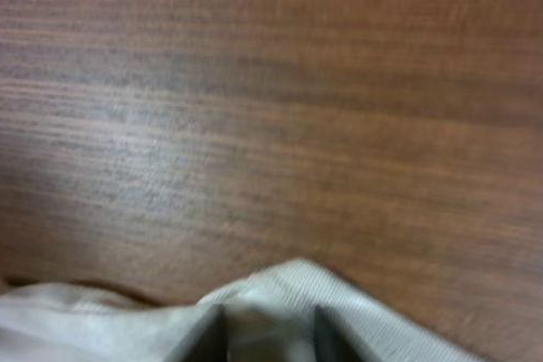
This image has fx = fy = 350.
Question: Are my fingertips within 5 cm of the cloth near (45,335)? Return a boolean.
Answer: False

